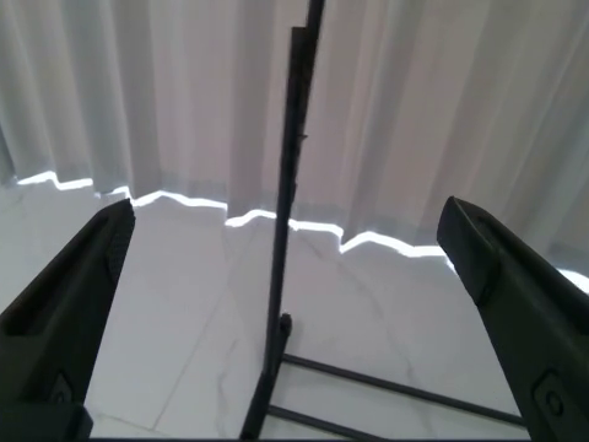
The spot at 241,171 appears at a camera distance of 1.3 metres.
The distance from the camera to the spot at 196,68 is 1.2 metres.
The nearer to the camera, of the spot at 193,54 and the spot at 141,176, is the spot at 193,54.
